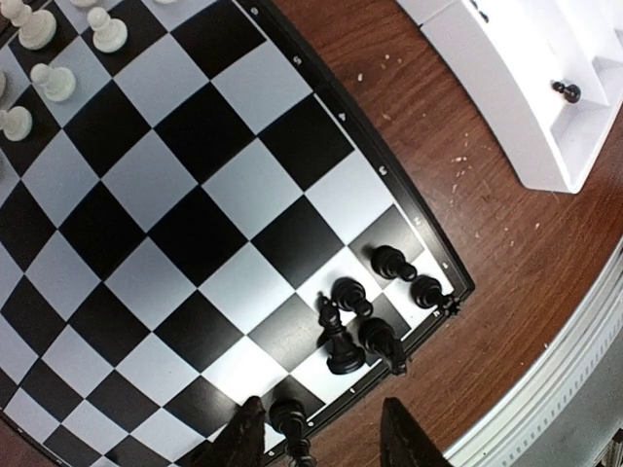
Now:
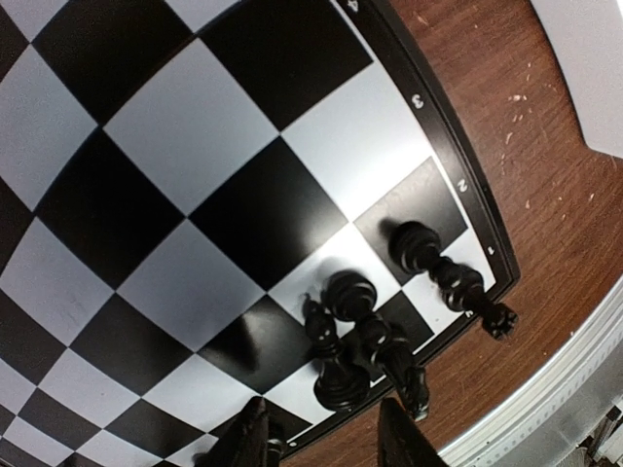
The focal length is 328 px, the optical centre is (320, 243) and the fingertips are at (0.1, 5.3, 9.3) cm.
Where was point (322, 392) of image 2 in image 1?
[333, 361]
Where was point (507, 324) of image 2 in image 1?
[456, 307]
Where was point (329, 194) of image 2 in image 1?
[332, 228]
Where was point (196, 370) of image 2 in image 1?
[246, 349]
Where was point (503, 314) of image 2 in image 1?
[450, 299]
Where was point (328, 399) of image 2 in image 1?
[337, 364]
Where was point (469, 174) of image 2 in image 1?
[421, 213]
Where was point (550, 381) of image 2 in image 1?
[535, 392]
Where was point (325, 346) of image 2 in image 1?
[333, 326]
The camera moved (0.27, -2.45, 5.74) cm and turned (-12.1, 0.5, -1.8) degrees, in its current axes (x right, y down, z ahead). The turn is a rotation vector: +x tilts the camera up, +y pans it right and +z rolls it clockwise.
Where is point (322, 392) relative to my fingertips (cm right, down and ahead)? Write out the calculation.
In image 1: (333, 361)
Lens distortion: small
Corrected for the turn = (333, 361) rotated by (12.1, -0.5, 1.8) degrees = (327, 288)
Disparity in y = 288 − 392 = -104 px
Pixels from centre = 288 − 243 = 45 px
Depth = (focal length × move down − pixels from centre × move ahead) ÷ disparity = (328 × (-2.45) − 45 × 5.74) ÷ (-104) = (-803.6 − 258.3) ÷ (-104) = -1061.9 ÷ (-104) = 10.2 cm
Right of the camera ≈ 0.1 cm
Down from the camera ≈ 5.0 cm
From the fingertips = (right, down, depth) − fingertips = (0.1, 5.0, 10.2) − (0.1, 5.3, 9.3) = (0.0, -0.3, 0.9) cm
Between the fingers? maybe
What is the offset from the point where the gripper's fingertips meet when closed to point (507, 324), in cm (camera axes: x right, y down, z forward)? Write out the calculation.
In image 1: (456, 307)
Lens distortion: noticeable, but triangulation still works here
Corrected for the turn = (456, 307) rotated by (12.1, -0.5, 1.8) degrees = (449, 241)
Disparity in y = 241 − 324 = -83 px
Pixels from centre = 241 − 243 = -2 px
Depth = (focal length × move down − pixels from centre × move ahead) ÷ disparity = (328 × (-2.45) − (-2) × 5.74) ÷ (-83) = (-803.6 − (-11.48)) ÷ (-83) = -792.12 ÷ (-83) = 9.5 cm
Right of the camera ≈ 6.3 cm
Down from the camera ≈ 2.7 cm
From the fingertips = (right, down, depth) − fingertips = (6.3, 2.7, 9.5) − (0.1, 5.3, 9.3) = (6.2, -2.6, 0.2) cm
Between the fingers? no
